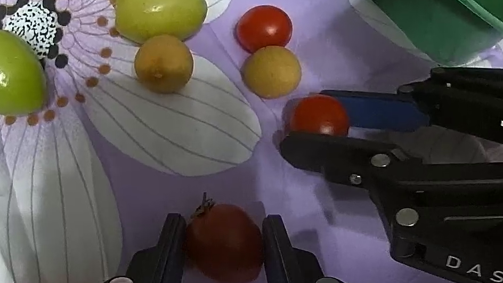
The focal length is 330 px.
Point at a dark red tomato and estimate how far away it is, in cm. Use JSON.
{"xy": [265, 25], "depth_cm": 16.2}
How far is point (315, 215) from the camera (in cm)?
13.7
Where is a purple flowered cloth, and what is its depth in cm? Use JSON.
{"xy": [122, 151], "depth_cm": 13.5}
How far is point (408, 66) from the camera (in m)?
0.165
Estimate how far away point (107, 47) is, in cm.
15.6
